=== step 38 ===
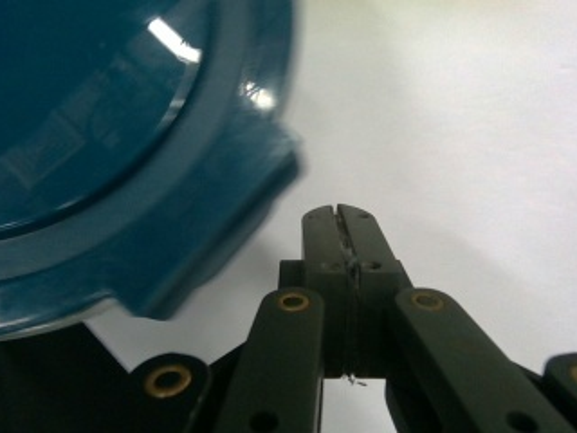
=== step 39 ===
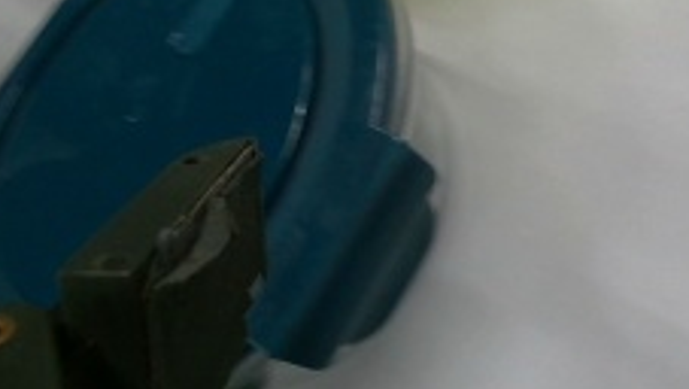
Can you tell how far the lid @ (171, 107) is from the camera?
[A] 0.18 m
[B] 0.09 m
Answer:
A
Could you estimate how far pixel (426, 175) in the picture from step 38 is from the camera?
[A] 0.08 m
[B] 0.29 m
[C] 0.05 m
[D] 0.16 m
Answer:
D
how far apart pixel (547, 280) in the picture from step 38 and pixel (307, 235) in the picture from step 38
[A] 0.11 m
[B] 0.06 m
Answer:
A
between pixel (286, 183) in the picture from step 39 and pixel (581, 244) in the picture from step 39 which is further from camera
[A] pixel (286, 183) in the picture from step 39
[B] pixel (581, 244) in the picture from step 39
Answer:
B
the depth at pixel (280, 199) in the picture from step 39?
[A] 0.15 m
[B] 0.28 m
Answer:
A
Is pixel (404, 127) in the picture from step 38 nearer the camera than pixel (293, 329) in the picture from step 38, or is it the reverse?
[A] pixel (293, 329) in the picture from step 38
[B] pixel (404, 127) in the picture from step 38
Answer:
A
